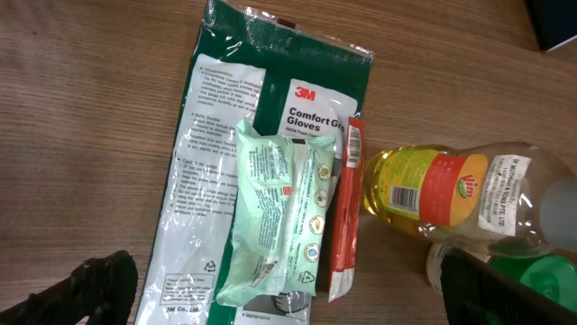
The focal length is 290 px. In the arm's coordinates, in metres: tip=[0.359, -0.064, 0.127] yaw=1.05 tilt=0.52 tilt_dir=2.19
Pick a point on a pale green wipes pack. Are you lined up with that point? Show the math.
Pale green wipes pack: at (280, 217)
Spot straight below the gripper: (252, 214)
Gap right in the image: about 0.017 m
Gap up in the image: about 0.000 m
Image right, in the arm's axes = (cos(yaw), sin(yaw)) = (cos(1.05), sin(1.05)) = (0.498, 0.867)
Image up, in the arm's axes = (-sin(yaw), cos(yaw)) = (-0.867, 0.498)
Move = gap right * image right + gap up * image up = 0.017 * (0.498, 0.867) + 0.000 * (-0.867, 0.498) = (0.008, 0.015) m
New position = tip + move = (0.359, -0.064) + (0.008, 0.015) = (0.367, -0.049) m
Distance to move = sqrt(0.008^2 + 0.015^2) = 0.017 m
Lined up (within 0.02 m)? 0.017 < 0.02, so yes
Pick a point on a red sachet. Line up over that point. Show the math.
Red sachet: at (347, 208)
Spot straight below the gripper: (252, 214)
Gap right in the image: about 0.077 m
Gap up in the image: about 0.000 m
Image right, in the arm's axes = (cos(yaw), sin(yaw)) = (cos(1.05), sin(1.05)) = (0.498, 0.867)
Image up, in the arm's axes = (-sin(yaw), cos(yaw)) = (-0.867, 0.498)
Move = gap right * image right + gap up * image up = 0.077 * (0.498, 0.867) + 0.000 * (-0.867, 0.498) = (0.038, 0.067) m
New position = tip + move = (0.359, -0.064) + (0.038, 0.067) = (0.397, 0.003) m
Distance to move = sqrt(0.038^2 + 0.067^2) = 0.077 m
Lined up already (within 0.02 m)? 0.077 >= 0.02, so no
